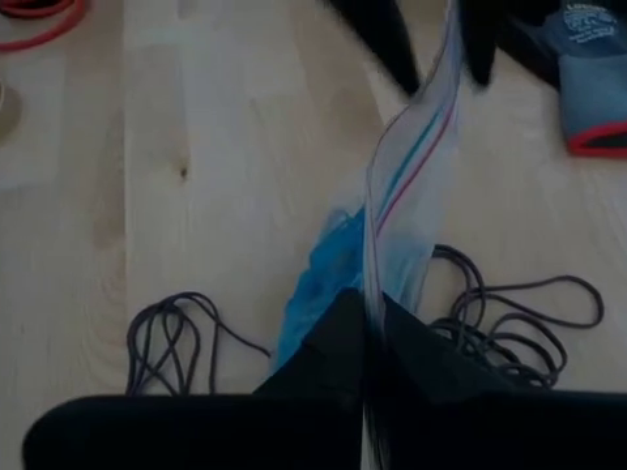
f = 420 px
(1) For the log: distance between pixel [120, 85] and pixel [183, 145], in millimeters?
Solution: Close to 76 mm.
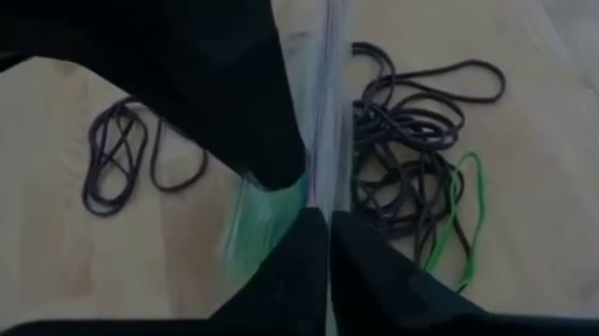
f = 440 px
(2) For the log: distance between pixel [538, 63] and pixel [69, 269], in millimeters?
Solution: Close to 297 mm.
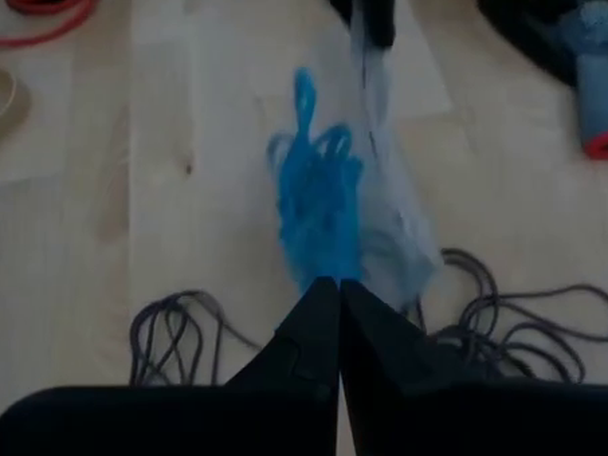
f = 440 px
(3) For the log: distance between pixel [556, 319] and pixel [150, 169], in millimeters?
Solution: Close to 248 mm.
